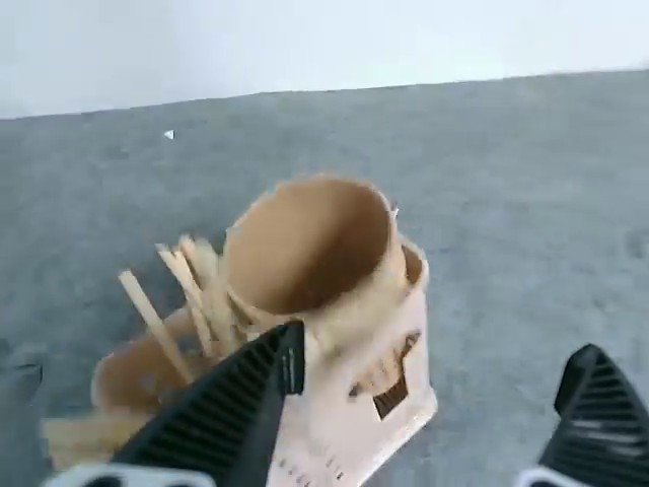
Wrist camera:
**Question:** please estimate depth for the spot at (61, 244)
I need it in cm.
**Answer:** 39.7 cm from the camera.

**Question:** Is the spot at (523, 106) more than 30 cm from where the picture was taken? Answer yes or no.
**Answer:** Yes.

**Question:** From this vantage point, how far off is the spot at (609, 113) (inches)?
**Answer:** Maybe 17.5 in.

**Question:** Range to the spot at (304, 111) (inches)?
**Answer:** Looks like 18.1 in.

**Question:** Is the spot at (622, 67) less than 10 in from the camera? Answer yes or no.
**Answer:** No.

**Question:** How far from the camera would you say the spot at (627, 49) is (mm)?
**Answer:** 452 mm from the camera.

